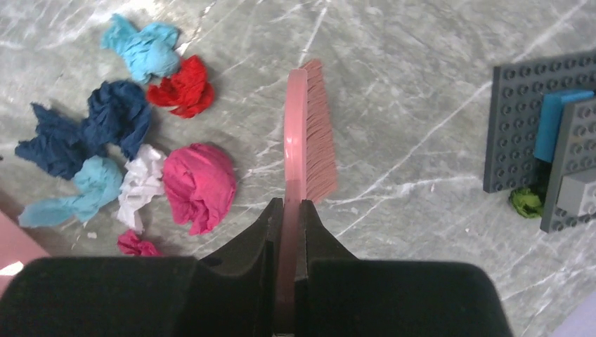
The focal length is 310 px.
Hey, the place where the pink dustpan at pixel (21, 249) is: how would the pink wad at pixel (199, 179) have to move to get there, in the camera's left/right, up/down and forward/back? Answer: 15.3 cm to the left, then 5.8 cm down, then 2.8 cm forward
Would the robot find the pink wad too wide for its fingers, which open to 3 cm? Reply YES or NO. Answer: YES
